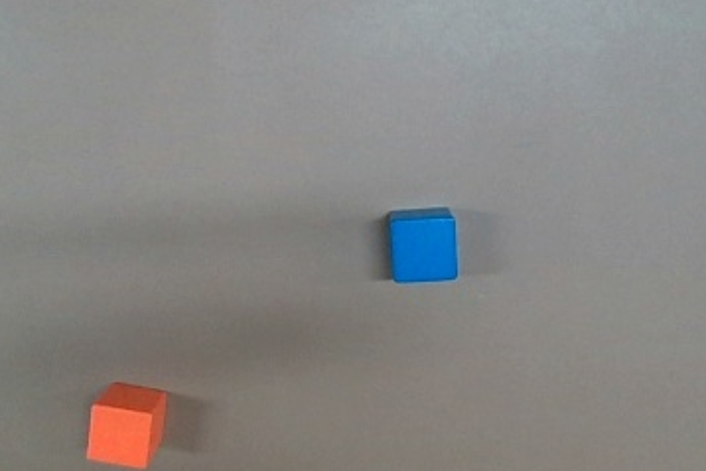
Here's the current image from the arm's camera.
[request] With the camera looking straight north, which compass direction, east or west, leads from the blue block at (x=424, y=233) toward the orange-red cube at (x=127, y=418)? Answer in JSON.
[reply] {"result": "west"}
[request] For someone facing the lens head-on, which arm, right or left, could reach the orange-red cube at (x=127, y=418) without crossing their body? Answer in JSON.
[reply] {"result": "right"}
